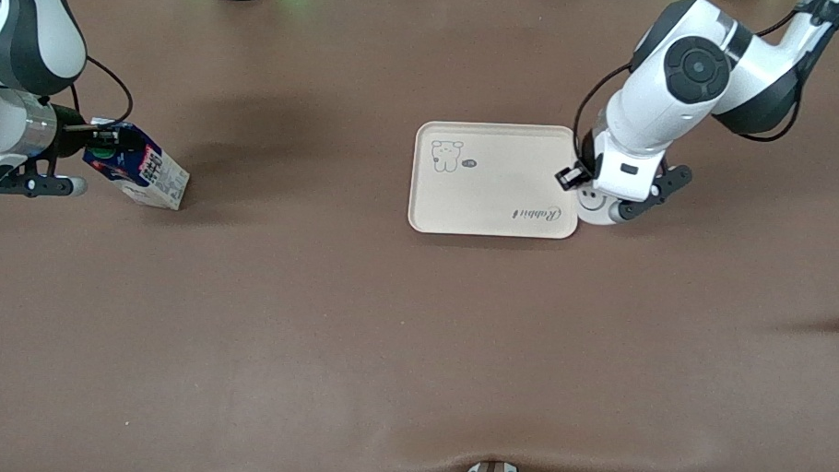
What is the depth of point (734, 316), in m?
1.032
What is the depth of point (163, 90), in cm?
121.4
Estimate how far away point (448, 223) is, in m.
1.102
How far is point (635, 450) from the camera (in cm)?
96.3
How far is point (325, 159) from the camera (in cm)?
115.7
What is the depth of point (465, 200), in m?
1.120
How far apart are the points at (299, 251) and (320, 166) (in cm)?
16.6
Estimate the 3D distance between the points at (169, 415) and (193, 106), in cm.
57.2
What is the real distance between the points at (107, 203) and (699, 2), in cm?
107.2
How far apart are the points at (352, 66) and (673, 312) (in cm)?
76.5
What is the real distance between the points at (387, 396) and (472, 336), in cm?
17.0
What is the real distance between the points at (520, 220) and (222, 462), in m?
0.628
